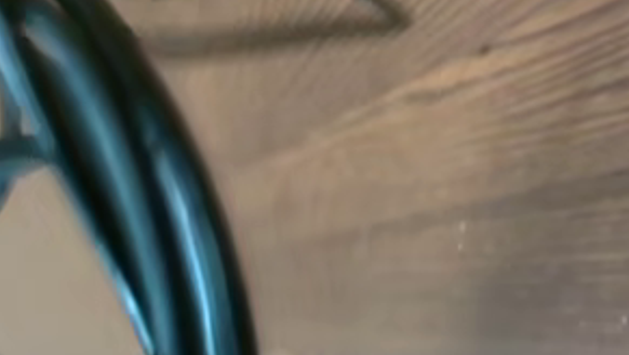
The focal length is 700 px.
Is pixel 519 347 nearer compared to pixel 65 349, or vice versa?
pixel 519 347

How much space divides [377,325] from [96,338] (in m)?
0.63

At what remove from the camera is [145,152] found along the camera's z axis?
0.08 meters

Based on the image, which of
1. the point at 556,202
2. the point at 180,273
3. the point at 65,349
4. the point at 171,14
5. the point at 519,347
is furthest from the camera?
the point at 65,349

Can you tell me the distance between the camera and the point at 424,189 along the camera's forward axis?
0.41 metres

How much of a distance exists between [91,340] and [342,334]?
57.9 cm

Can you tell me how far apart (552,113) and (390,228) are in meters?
0.15

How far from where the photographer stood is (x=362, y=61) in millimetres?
444

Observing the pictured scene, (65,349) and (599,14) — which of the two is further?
(65,349)

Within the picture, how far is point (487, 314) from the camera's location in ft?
1.25

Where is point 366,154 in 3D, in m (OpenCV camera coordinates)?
(0.032, -0.015, 0.455)

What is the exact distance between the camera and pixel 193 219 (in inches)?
3.06

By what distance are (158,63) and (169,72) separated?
0.123ft

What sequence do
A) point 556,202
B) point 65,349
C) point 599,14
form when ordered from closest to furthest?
1. point 599,14
2. point 556,202
3. point 65,349

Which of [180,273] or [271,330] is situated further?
[271,330]

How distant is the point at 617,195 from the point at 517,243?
0.206ft

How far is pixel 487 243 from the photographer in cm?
37.3

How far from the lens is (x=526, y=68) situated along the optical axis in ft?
1.09

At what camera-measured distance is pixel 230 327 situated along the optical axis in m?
0.08

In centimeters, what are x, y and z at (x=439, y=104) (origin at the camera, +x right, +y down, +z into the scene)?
(6.6, -3.9, 38.7)

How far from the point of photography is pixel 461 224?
387 mm

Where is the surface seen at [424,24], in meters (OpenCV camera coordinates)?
(0.059, -0.083, 0.387)

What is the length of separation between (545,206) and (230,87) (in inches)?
14.28
